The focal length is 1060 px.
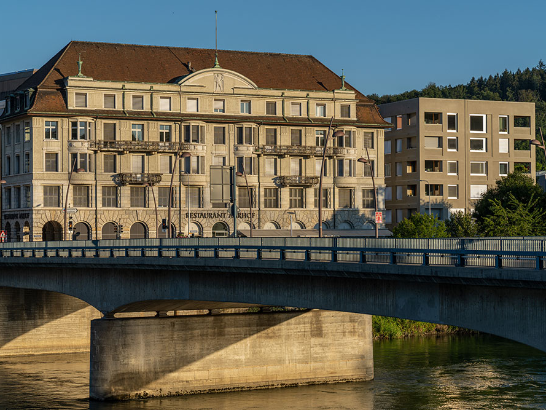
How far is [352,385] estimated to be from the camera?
53770 millimetres

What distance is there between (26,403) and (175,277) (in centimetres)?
1026

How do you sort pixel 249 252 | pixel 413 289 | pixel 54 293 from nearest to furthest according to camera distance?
pixel 413 289 < pixel 249 252 < pixel 54 293

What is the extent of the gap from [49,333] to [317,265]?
3972 cm

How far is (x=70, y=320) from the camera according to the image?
72154 millimetres

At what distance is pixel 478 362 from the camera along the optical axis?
61.5 meters

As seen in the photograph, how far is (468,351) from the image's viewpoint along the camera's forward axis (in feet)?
219

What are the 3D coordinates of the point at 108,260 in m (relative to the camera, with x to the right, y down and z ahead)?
(-7.90, 2.68, 50.88)

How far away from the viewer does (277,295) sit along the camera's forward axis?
40.1 m

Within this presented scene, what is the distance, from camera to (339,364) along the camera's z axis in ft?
179

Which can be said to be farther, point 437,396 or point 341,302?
point 437,396

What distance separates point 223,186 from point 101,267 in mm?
7680

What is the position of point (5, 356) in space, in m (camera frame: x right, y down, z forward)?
(-17.76, 10.04, 70.36)

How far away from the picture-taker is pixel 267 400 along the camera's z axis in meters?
49.4

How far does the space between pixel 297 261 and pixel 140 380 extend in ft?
53.0

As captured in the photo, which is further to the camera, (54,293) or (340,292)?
(54,293)

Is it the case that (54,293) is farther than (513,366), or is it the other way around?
(54,293)

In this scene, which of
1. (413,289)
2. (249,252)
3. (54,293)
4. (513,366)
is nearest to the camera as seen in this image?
(413,289)

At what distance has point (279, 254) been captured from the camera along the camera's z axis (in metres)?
40.0

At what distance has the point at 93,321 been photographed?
168 feet

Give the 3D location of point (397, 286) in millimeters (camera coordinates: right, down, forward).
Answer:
(3881, 2556, 33267)

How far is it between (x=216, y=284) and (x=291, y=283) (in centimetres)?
580

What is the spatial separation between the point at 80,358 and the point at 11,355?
5212 mm
